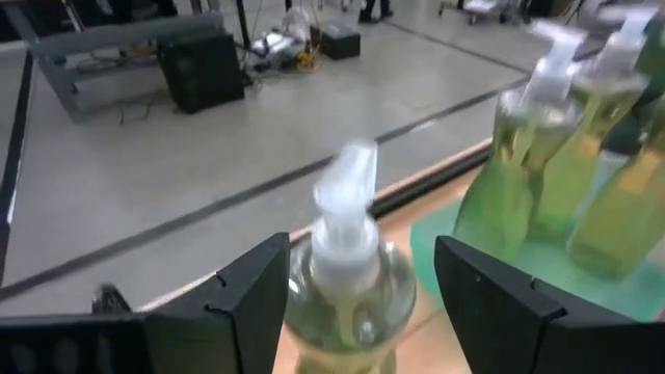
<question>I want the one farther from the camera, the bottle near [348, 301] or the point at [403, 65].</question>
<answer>the point at [403, 65]</answer>
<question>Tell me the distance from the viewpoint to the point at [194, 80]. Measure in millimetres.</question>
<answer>2260mm</answer>
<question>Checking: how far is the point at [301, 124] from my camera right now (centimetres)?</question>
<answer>224.5cm</answer>
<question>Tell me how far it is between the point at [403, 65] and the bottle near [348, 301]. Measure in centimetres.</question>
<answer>314.7cm</answer>
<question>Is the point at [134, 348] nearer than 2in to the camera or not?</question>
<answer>yes</answer>
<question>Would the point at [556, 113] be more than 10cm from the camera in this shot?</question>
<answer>yes</answer>
